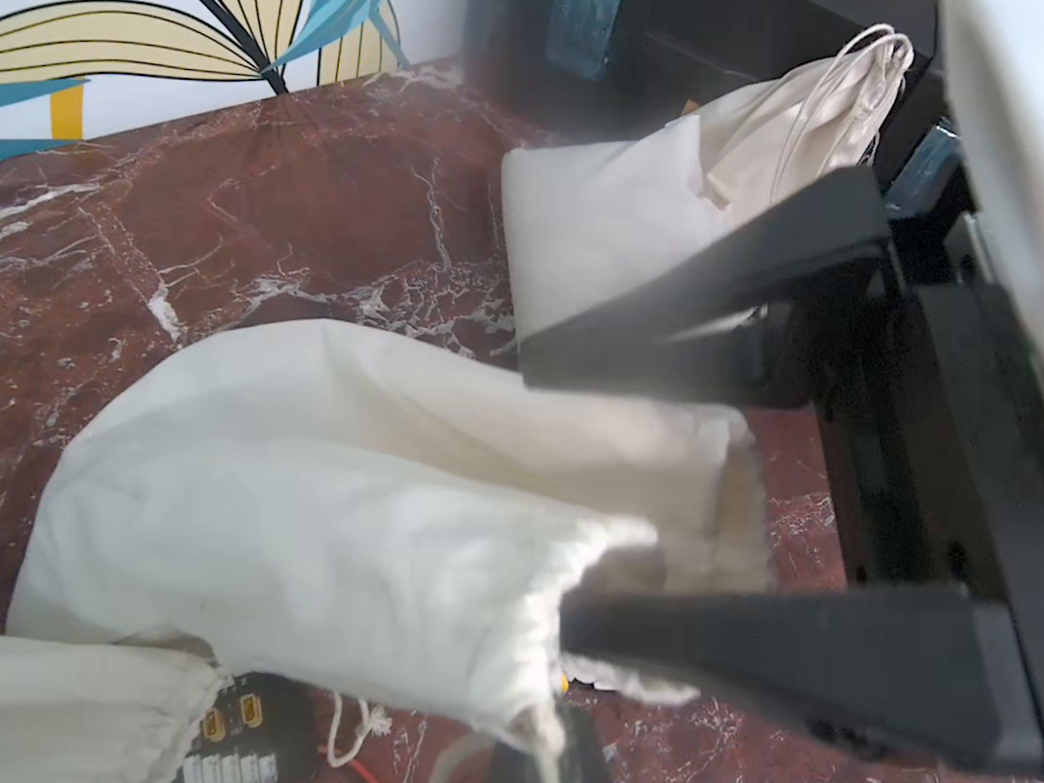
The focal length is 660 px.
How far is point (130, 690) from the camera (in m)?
0.214
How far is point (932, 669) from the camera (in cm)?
9.2
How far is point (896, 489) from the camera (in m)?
0.141
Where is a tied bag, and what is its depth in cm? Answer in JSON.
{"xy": [619, 219], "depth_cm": 38.7}
